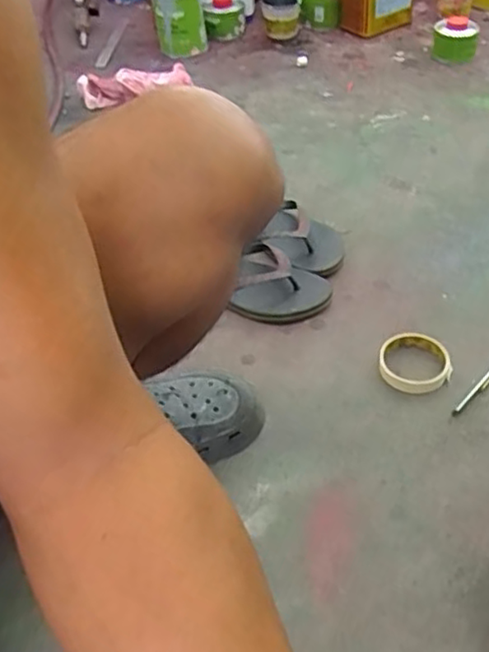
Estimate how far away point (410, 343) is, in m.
0.790
